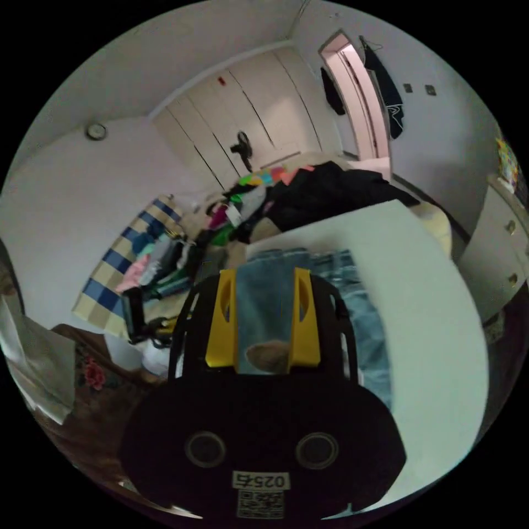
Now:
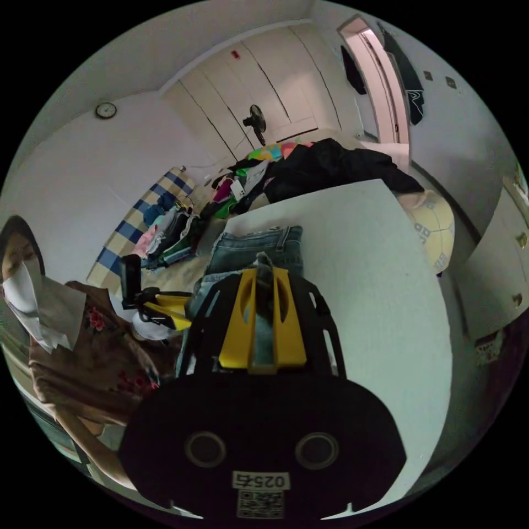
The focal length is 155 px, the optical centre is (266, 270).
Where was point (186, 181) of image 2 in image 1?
[174, 209]
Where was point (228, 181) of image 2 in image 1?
[223, 207]
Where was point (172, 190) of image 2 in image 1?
[160, 217]
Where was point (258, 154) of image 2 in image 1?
[249, 180]
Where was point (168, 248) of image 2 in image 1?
[163, 279]
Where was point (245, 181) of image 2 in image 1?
[241, 207]
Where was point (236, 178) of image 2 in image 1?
[231, 204]
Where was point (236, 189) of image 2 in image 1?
[232, 215]
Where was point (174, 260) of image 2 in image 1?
[170, 292]
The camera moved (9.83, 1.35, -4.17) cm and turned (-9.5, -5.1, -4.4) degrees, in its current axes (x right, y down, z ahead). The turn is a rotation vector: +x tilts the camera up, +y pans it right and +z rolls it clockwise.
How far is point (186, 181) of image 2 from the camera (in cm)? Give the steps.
In image 1: (174, 209)
Lens distortion: too large to triangulate
Estimated depth ≈ 178.8 cm
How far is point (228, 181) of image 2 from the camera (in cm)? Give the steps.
In image 1: (223, 207)
Lens distortion: too large to triangulate
Estimated depth ≈ 96.7 cm
